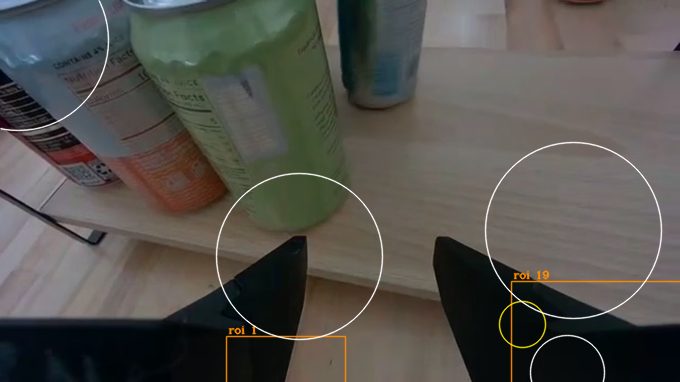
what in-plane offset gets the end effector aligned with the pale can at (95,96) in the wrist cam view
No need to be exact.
107 mm to the left; 46 mm up

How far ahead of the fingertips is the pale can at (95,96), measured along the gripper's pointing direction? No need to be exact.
42 mm

